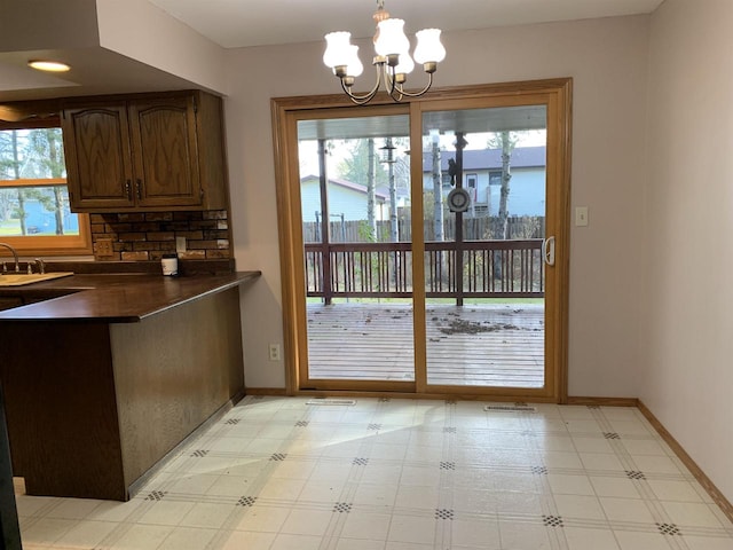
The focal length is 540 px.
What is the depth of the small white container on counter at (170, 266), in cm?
356.8
